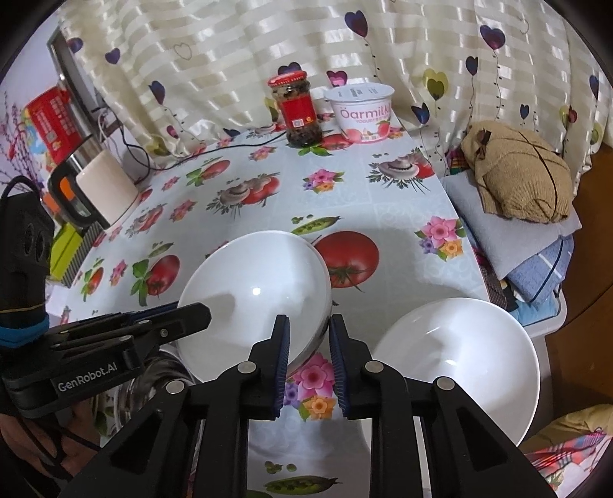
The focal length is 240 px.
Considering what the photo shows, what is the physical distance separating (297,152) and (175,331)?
1.151 ft

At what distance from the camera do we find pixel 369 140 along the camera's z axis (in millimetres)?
341

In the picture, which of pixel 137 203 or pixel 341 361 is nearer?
pixel 341 361

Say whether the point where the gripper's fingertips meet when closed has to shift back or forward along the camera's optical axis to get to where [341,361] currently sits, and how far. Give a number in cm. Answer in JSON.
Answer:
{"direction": "back", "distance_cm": 4.3}

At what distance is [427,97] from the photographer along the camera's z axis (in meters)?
0.374

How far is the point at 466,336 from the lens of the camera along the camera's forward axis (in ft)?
0.367

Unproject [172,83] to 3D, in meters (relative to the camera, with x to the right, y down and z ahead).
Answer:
(-0.283, -0.376, 0.332)

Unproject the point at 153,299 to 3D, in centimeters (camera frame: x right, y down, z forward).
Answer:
(-20.1, 5.1, 26.2)

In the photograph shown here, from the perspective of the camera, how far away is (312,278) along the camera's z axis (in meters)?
0.153

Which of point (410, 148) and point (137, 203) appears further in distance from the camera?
point (137, 203)

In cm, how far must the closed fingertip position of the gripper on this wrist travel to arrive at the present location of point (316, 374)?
6.6

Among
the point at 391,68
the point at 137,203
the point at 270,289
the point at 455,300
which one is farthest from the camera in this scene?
the point at 137,203

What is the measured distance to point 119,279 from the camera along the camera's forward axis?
1.032 ft

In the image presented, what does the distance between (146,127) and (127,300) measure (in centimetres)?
44.6

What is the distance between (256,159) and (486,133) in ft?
1.538

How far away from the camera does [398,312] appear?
0.181 m

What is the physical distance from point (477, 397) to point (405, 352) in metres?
0.072

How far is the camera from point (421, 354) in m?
0.119

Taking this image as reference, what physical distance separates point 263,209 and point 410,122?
13.92 inches

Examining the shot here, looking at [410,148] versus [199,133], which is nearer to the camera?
[410,148]

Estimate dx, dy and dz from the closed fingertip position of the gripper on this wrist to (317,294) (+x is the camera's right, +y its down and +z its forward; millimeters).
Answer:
(6, -16, 13)

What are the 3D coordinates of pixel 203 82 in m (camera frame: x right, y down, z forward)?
(-0.216, -0.378, 0.358)

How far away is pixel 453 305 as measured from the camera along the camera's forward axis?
11.4 centimetres

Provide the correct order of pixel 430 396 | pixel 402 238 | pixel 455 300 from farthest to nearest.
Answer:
pixel 402 238 → pixel 455 300 → pixel 430 396

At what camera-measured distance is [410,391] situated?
0.066 metres

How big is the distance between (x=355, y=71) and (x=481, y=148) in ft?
0.992

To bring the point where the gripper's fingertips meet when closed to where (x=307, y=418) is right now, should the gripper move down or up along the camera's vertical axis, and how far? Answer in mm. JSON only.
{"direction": "down", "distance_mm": 82}
